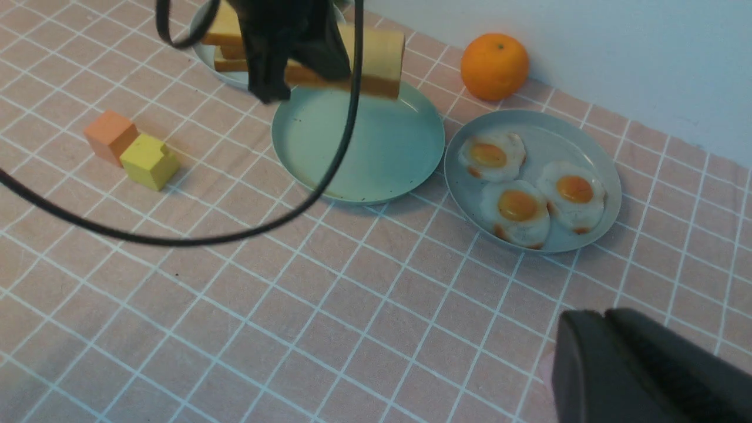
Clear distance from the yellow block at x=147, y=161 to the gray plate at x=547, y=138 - 0.272 metres
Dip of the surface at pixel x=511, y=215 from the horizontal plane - 8°
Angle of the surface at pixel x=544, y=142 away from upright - 88°
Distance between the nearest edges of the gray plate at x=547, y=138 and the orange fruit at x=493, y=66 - 0.022 metres
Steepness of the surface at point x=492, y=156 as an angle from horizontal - 6°
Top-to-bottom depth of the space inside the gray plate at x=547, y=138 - 0.014 metres
